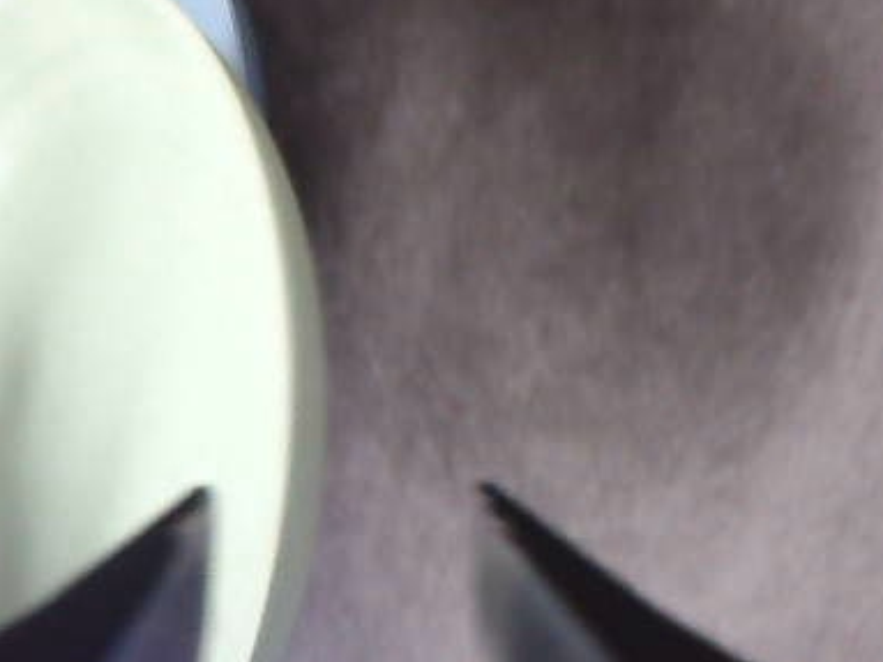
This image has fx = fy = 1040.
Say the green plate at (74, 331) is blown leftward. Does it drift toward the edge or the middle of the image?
the edge
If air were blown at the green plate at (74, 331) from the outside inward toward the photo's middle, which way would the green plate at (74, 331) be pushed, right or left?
right
